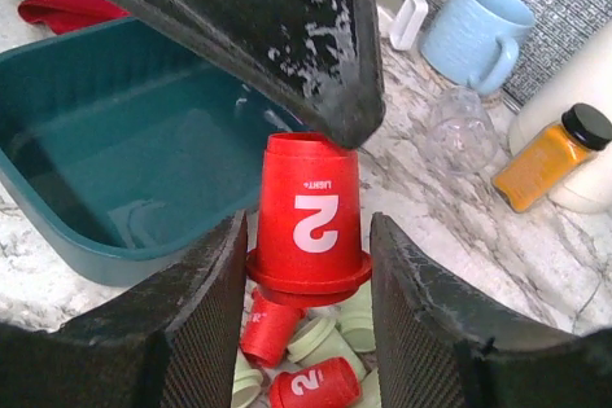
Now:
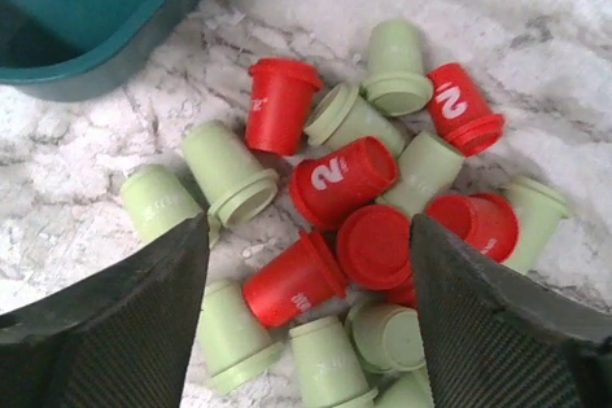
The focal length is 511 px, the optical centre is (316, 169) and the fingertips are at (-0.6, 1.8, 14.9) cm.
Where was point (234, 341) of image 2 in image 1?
out of view
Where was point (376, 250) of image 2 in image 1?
out of view
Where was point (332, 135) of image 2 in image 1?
[311, 353]
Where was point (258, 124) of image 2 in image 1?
[254, 332]
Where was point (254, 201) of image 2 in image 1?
[240, 396]
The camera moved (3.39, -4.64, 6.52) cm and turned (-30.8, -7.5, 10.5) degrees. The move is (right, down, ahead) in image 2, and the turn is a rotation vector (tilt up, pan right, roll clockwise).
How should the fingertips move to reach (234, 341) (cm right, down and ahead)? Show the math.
Match in image 1: out of view, so can't triangulate
Estimated depth ≈ 21.8 cm
Right of the camera = (x - centre x) × depth / focal length = (234 - 316) × 21.8 / 511 = -3.5 cm
Down from the camera = (y - centre y) × depth / focal length = (341 - 169) × 21.8 / 511 = 7.3 cm
From the fingertips = (right, down, depth) - fingertips = (-3.5, 7.3, 21.8) - (-0.6, 1.8, 14.9) = (-2.9, 5.5, 6.9) cm
Between the fingers? no
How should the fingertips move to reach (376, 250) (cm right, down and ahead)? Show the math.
Match in image 1: out of view, so can't triangulate
Estimated depth ≈ 21.8 cm
Right of the camera = (x - centre x) × depth / focal length = (376 - 316) × 21.8 / 511 = 2.6 cm
Down from the camera = (y - centre y) × depth / focal length = (250 - 169) × 21.8 / 511 = 3.5 cm
From the fingertips = (right, down, depth) - fingertips = (2.6, 3.5, 21.8) - (-0.6, 1.8, 14.9) = (3.2, 1.7, 6.9) cm
Between the fingers? no
